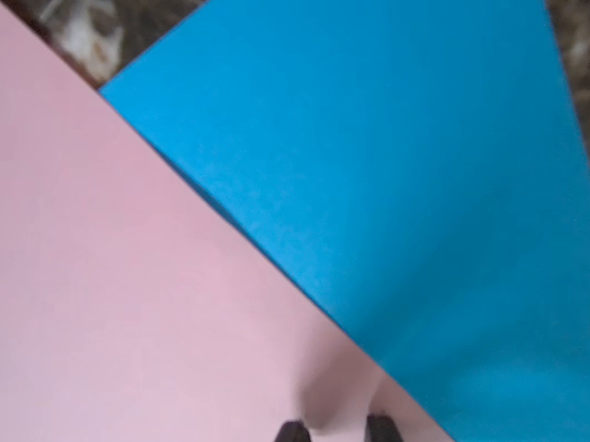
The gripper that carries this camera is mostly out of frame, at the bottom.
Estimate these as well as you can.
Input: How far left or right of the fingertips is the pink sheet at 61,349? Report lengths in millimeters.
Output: 72 millimeters to the left
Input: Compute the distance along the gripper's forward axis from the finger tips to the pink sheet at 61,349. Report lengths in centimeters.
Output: approx. 1.1 centimeters
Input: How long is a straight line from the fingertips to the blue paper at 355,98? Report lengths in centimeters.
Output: approx. 7.8 centimeters
